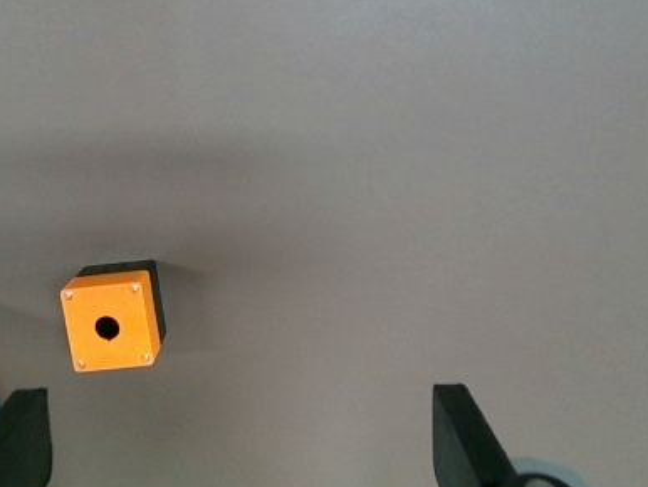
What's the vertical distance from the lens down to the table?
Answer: roughly 0.590 meters
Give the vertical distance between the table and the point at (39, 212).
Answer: roughly 0.000 meters
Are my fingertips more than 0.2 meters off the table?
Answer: yes
